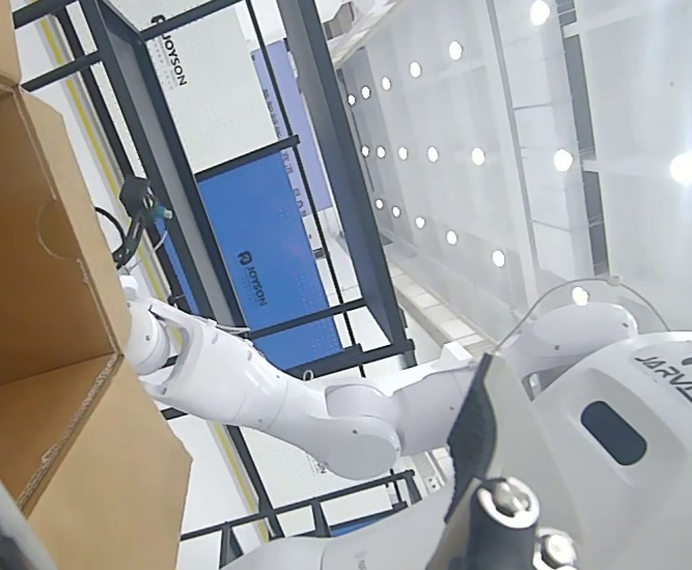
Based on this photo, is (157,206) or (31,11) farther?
(31,11)

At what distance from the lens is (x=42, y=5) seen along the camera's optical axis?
764 millimetres

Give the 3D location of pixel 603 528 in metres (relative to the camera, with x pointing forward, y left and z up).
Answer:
(0.343, -0.168, -0.159)

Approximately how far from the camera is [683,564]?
30.6cm

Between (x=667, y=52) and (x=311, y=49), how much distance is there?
5.113m

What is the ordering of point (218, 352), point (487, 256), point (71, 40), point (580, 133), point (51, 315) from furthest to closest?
point (487, 256) > point (580, 133) > point (71, 40) > point (218, 352) > point (51, 315)

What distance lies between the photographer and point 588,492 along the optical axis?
368 mm

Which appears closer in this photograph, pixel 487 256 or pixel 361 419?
pixel 361 419

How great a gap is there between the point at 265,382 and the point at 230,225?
8.650 ft

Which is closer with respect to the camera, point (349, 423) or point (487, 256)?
point (349, 423)

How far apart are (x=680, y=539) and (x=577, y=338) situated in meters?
0.281

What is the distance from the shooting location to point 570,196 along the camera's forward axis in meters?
5.887

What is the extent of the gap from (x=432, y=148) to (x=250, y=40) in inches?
177.66

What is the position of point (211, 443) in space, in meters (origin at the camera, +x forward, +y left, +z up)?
(3.093, 0.865, -1.033)

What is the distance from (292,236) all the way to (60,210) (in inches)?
112.99

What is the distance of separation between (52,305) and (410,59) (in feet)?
23.569

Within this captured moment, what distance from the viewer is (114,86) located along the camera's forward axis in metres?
0.819

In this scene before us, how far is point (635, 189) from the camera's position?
5.420 metres

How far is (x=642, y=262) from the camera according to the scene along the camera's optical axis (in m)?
5.498

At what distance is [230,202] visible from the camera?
3079 millimetres

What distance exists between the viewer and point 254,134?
3.006m

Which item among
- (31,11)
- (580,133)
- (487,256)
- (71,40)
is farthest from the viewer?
(487,256)

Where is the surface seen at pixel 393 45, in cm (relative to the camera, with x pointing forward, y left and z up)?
(694.7, -58.9, 309.2)
